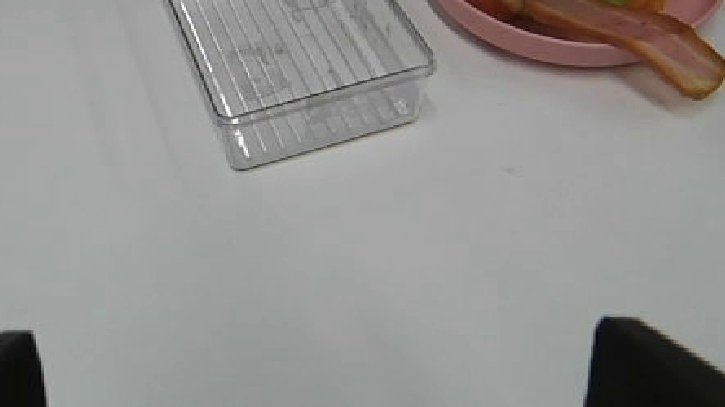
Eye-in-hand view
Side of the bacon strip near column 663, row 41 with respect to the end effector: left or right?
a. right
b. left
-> a.
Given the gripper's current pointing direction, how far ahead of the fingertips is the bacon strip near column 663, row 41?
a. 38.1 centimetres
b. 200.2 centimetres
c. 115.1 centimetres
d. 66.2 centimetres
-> a.
